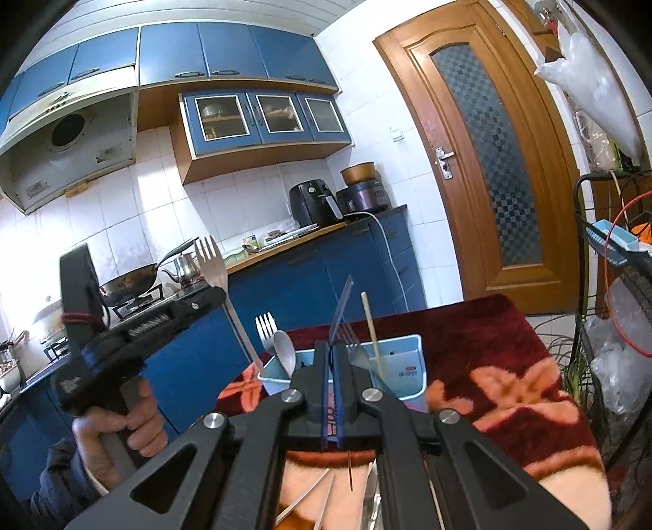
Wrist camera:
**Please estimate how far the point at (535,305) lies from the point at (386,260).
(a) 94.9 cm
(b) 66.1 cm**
a

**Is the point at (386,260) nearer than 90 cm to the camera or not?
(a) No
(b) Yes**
a

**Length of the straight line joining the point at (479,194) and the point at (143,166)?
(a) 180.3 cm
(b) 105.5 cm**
a

